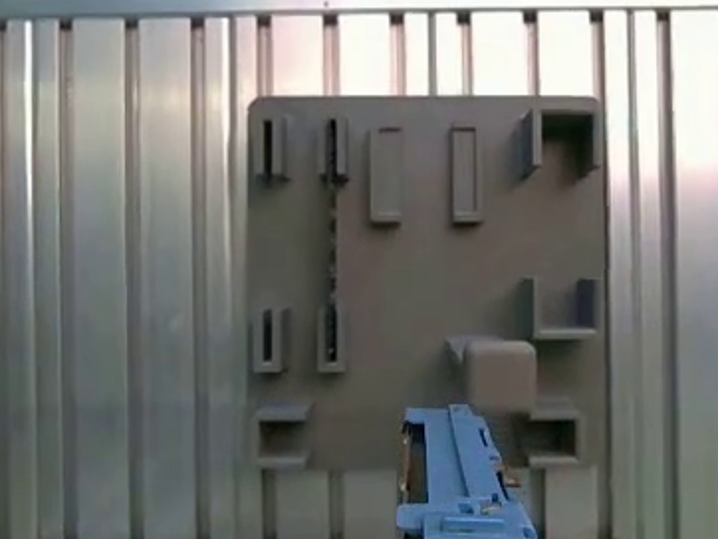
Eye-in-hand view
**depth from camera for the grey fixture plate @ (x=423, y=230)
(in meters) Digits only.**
0.452

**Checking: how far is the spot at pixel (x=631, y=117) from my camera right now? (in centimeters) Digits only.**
45.8

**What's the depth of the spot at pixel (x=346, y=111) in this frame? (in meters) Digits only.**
0.458

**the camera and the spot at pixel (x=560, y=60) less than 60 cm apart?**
yes

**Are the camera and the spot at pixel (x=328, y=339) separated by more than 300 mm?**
yes

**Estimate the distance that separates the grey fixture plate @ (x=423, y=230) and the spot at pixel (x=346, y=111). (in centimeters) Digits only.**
8.2

